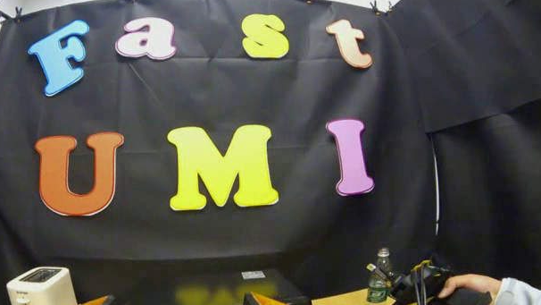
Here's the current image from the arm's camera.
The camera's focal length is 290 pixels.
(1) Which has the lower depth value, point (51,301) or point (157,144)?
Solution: point (51,301)
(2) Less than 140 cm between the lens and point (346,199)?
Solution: yep
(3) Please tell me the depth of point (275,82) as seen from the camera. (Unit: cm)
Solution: 98.3 cm
